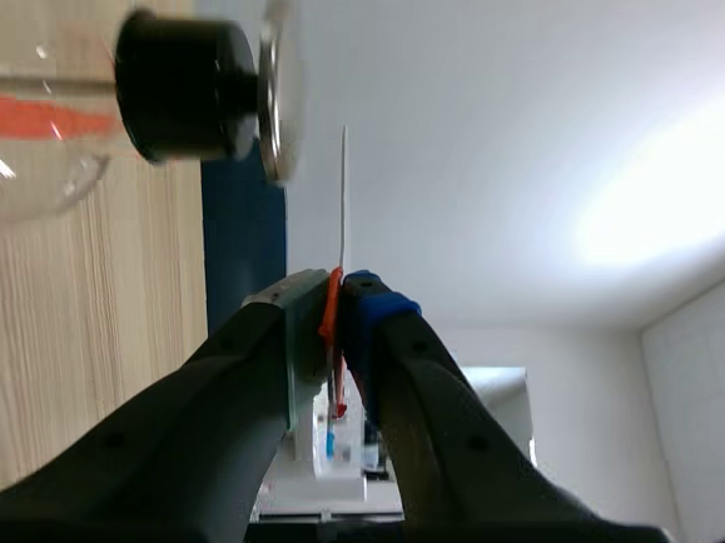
sensor-to-surface at (721, 405) distance (cm): 204
nearest to cam (the surface at (656, 364)|the surface at (701, 380)): surface at (701, 380)
the surface at (363, 429) depth value (cm): 255
